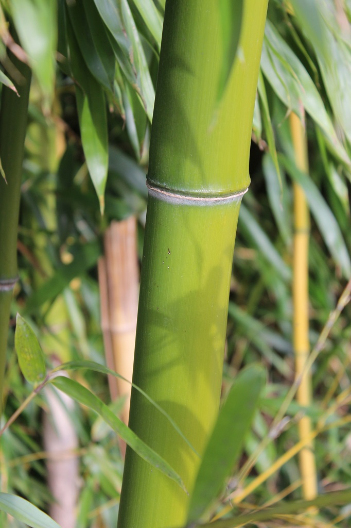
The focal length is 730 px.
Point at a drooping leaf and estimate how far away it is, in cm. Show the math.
Pixel: (90, 118)
Edges: (68, 20), (102, 213)
Span in the image = √((102 − 68)² + (213 − 20)²) = 196 px
Actual span ≈ 14.9 cm
Distance from the camera = focal length × actual span ÷ span in the image = 730 × 14.9 ÷ 196 = 55.5 cm
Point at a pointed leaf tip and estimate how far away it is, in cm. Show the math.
Pixel: (29, 352)
Edges: (18, 313), (37, 383)
Span in the image = √((37 − 18)² + (383 − 313)²) = 73 px
Actual span ≈ 4.7 cm
Distance from the camera = focal length × actual span ÷ span in the image = 730 × 4.7 ÷ 73 = 47.0 cm
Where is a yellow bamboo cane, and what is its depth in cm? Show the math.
Pixel: (303, 306)
Edges: (292, 113), (308, 498)
Span in the image = √((308 − 292)² + (498 − 113)²) = 385 px
Actual span ≈ 55.7 cm
Distance from the camera = focal length × actual span ÷ span in the image = 730 × 55.7 ÷ 385 = 105.6 cm
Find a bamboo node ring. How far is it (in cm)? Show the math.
Pixel: (193, 198)
Edges: (148, 192), (242, 195)
Span in the image = √((242 − 148)² + (195 − 192)²) = 94 px
Actual span ≈ 5.9 cm
Distance from the camera = focal length × actual span ÷ span in the image = 730 × 5.9 ÷ 94 = 45.8 cm
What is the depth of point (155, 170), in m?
0.46
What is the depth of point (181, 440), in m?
0.48
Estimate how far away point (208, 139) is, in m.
0.44
